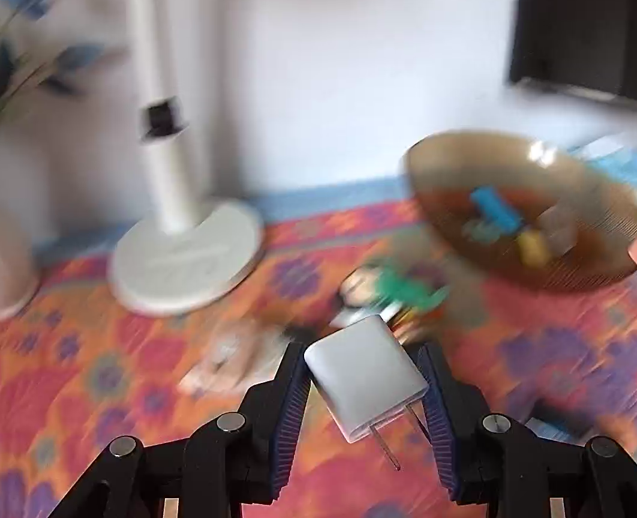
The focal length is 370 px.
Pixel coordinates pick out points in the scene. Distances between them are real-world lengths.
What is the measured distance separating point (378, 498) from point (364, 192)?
331mm

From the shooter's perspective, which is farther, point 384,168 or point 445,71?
point 384,168

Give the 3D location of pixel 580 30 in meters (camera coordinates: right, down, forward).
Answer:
(0.295, -0.270, 0.285)

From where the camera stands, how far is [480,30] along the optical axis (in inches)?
14.65

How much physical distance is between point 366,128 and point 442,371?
39.2cm

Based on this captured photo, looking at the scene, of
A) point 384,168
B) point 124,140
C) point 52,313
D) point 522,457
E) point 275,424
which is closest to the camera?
point 522,457

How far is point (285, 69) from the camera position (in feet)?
1.212

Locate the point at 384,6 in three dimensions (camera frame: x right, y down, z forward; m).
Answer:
(0.067, -0.285, 0.341)

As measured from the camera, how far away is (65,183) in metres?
0.374

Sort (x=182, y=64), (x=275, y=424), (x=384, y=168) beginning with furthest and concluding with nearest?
(x=384, y=168)
(x=182, y=64)
(x=275, y=424)

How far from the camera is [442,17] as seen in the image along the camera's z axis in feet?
1.171

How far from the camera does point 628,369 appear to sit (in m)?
0.212

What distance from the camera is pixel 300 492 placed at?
181 mm

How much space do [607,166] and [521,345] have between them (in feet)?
1.250

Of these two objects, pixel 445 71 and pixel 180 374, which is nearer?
pixel 180 374

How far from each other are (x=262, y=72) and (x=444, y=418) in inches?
15.22

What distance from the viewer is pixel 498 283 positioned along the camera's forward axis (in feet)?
0.999

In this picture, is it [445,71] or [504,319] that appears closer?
[504,319]

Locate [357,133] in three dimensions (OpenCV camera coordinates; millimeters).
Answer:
(47, -156, 438)

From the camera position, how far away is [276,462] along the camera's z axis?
0.239 ft

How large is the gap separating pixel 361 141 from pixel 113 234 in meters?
0.326

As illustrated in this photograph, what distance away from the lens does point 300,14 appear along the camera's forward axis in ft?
1.090

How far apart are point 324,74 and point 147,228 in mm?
257
